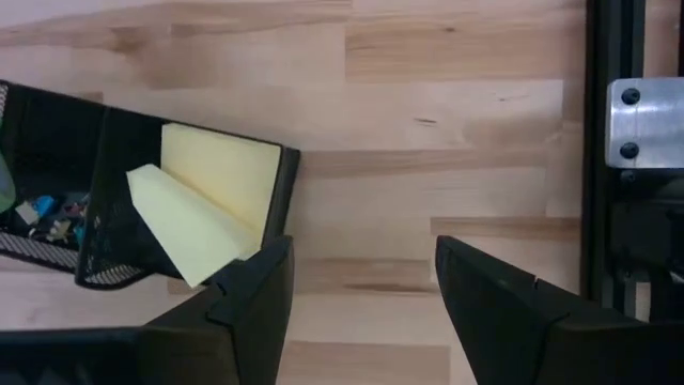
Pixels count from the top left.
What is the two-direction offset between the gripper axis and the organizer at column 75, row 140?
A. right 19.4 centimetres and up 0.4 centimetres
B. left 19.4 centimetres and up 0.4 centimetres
B.
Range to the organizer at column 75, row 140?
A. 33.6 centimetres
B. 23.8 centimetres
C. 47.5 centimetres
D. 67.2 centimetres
B.
